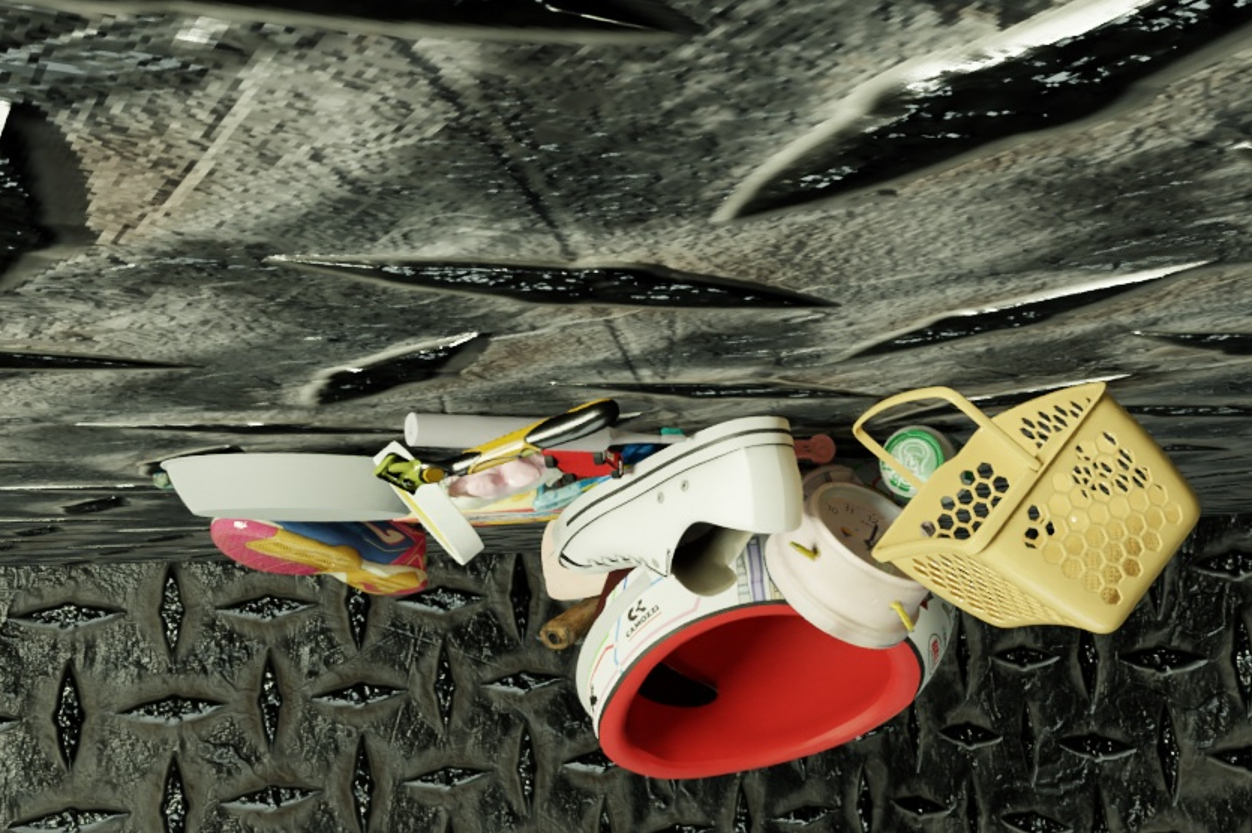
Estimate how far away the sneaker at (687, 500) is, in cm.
96.4
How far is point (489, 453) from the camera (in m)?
0.770
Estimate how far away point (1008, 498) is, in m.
0.756
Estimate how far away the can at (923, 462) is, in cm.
99.0
